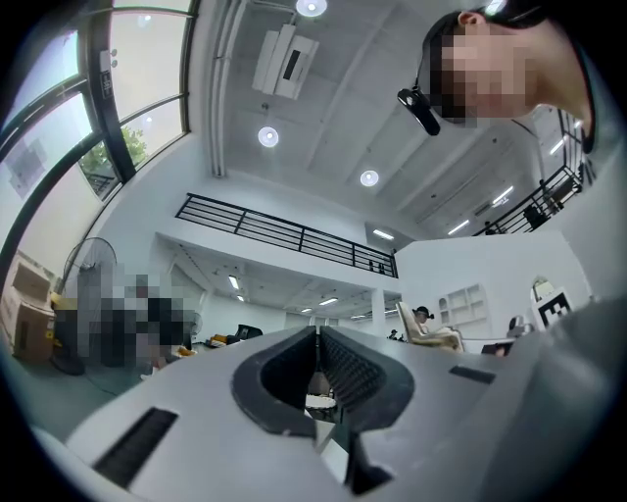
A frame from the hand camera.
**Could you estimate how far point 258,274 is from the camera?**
I'd estimate 150.8 inches.

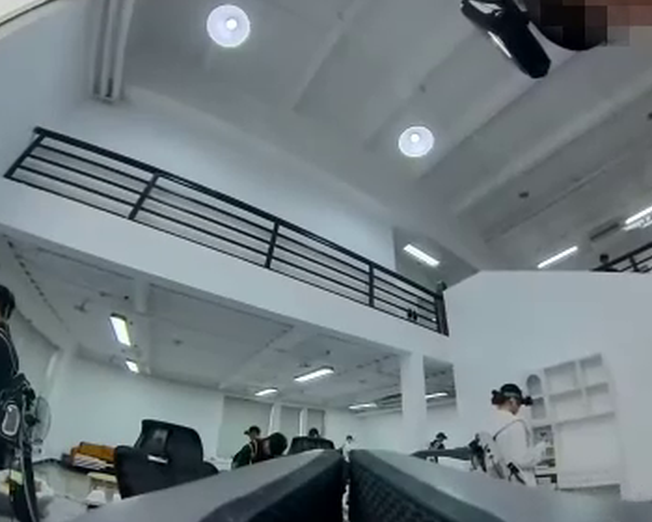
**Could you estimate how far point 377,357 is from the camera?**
I'd estimate 165.1 inches.

